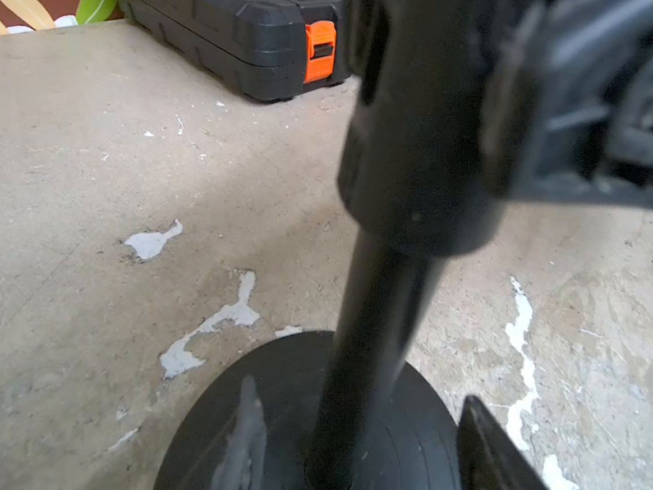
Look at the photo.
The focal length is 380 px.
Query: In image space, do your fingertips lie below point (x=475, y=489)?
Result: no
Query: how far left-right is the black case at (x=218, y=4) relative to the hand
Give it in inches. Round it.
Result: 5 to the left
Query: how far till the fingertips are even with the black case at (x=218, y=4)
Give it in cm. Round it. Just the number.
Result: 30
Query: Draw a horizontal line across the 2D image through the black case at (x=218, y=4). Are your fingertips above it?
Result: no
